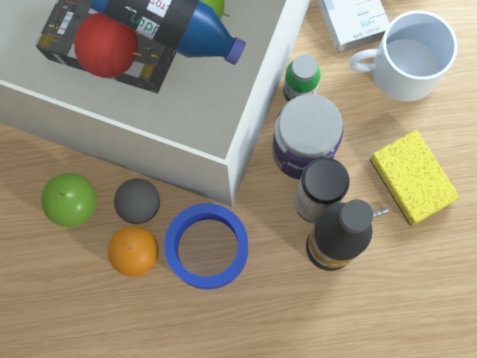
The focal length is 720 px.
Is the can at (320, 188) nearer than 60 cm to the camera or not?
no

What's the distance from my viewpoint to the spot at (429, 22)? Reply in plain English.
The distance between the lens and the spot at (429, 22) is 89.4 cm.

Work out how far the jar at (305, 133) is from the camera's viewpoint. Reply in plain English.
Judging by eye, the jar at (305, 133) is 80.9 cm from the camera.

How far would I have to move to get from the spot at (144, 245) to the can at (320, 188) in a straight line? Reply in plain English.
Taking depth into account, the spot at (144, 245) and the can at (320, 188) are 22.3 cm apart.

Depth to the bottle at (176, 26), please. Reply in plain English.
The estimated depth of the bottle at (176, 26) from the camera is 79.2 cm.

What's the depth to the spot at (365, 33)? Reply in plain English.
From the viewpoint of this photo, the spot at (365, 33) is 92.7 cm away.

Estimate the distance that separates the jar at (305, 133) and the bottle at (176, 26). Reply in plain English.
Taking depth into account, the jar at (305, 133) and the bottle at (176, 26) are 18.7 cm apart.

